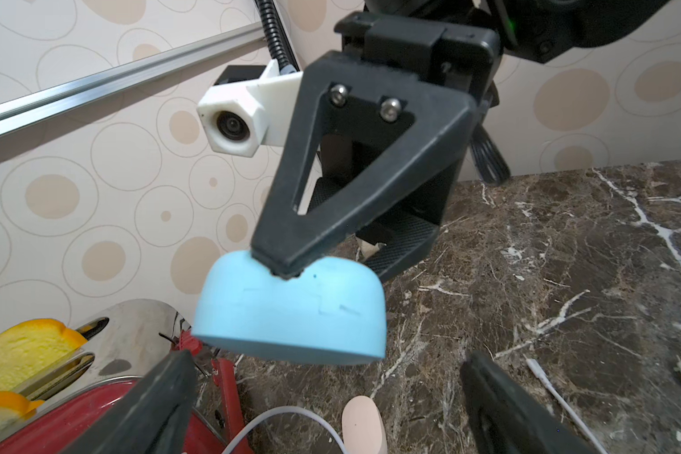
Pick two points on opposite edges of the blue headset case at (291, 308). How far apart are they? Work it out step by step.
True span: about 5.5 cm
Edges: (198, 301), (385, 315)
Span in pixels = sqrt((385 - 198)^2 + (315 - 301)^2) = 188 px
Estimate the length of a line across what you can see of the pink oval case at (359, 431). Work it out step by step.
True span: about 4.3 cm
Edges: (342, 436), (383, 426)
Span in pixels = sqrt((383 - 342)^2 + (436 - 426)^2) = 42 px
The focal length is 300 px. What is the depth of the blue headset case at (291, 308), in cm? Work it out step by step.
Distance from the camera = focal length * true span / span in pixels = 300 * 5.5 / 188 = 8.8 cm
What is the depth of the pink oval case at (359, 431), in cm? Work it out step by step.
Distance from the camera = focal length * true span / span in pixels = 300 * 4.3 / 42 = 30.7 cm
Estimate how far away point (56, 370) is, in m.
0.28
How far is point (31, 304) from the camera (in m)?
0.40
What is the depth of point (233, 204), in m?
0.66
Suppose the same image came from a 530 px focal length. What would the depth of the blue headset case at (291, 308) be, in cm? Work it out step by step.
Distance from the camera = focal length * true span / span in pixels = 530 * 5.5 / 188 = 15.5 cm
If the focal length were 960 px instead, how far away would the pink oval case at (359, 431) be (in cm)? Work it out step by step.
Distance from the camera = focal length * true span / span in pixels = 960 * 4.3 / 42 = 98.3 cm
